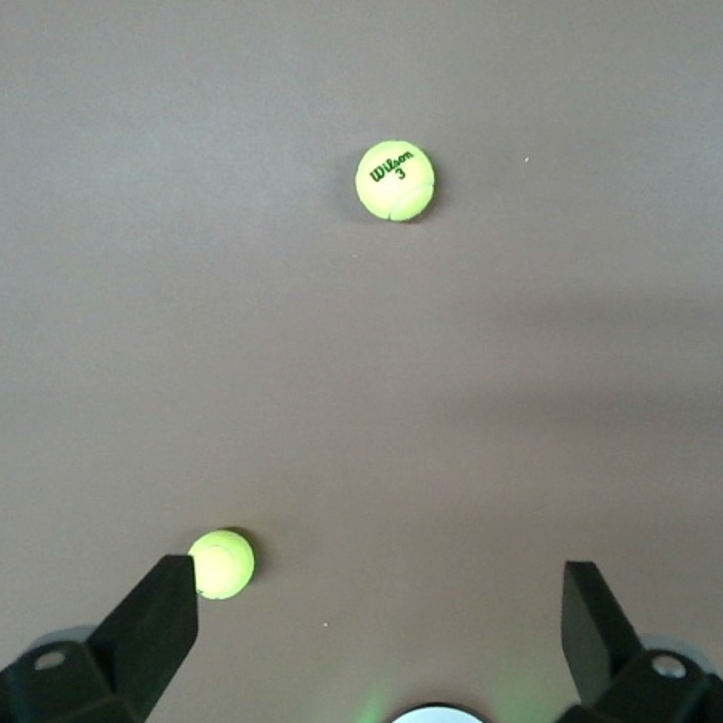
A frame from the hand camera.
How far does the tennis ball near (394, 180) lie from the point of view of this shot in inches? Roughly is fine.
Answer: 21
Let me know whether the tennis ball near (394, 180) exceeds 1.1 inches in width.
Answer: yep
